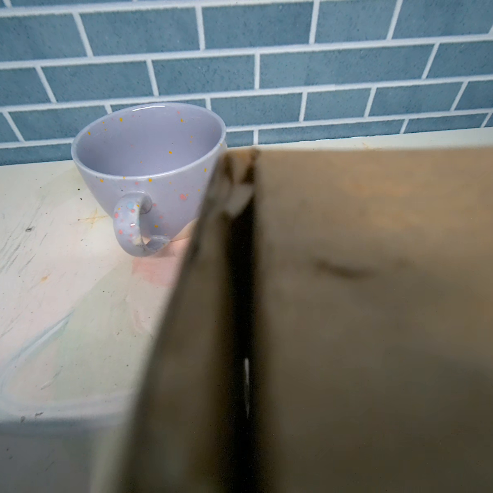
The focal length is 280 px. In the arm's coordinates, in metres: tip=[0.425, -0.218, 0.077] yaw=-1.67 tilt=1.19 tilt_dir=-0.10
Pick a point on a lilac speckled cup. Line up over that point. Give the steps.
Lilac speckled cup: at (149, 157)
Where the gripper would land: (240, 466)
Offset right in the picture ≈ -0.090 m
Offset up in the picture ≈ 0.239 m
Picture right, in the arm's axes = (cos(yaw), sin(yaw)) = (cos(-1.67), sin(-1.67)) = (-0.099, -0.995)
Picture up, in the arm's axes = (-sin(yaw), cos(yaw)) = (0.995, -0.099)
Move = offset right · picture right + offset up · picture up = -0.090 · (-0.099, -0.995) + 0.239 · (0.995, -0.099) = (0.247, 0.066) m
Goal = tip + move = (0.425, -0.218) + (0.247, 0.066) = (0.672, -0.152) m
Length of the move = √(0.247² + 0.066²) = 0.256 m
Lined up already (within 0.02 m)? 0.256 ≥ 0.02, so no
